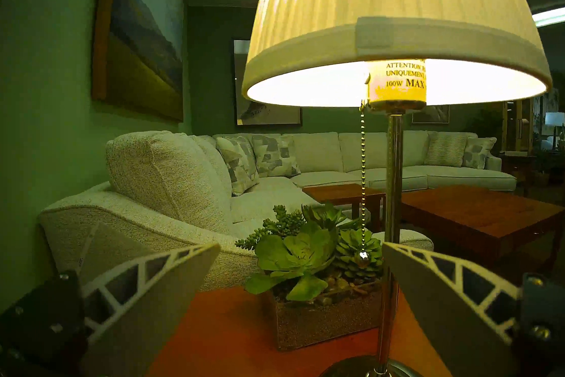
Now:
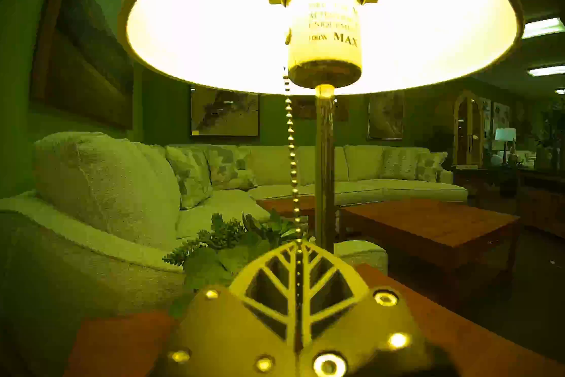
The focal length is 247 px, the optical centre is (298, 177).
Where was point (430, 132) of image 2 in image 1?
[478, 116]
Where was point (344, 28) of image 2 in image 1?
[414, 75]
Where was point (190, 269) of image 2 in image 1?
[261, 253]
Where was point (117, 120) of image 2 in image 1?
[171, 114]
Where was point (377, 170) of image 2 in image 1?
[422, 156]
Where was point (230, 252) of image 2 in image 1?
[294, 238]
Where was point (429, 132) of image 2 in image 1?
[477, 116]
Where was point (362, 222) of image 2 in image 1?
[406, 210]
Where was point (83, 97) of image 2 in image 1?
[140, 95]
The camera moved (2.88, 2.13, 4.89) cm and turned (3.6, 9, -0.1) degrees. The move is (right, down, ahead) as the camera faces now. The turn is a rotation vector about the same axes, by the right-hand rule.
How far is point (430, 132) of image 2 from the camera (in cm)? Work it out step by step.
In image 1: (478, 116)
Lens distortion: too large to triangulate
Estimated depth ≈ 409.9 cm
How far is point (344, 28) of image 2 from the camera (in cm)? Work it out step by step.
In image 1: (414, 75)
Lens distortion: too large to triangulate
Estimated depth ≈ 12.6 cm
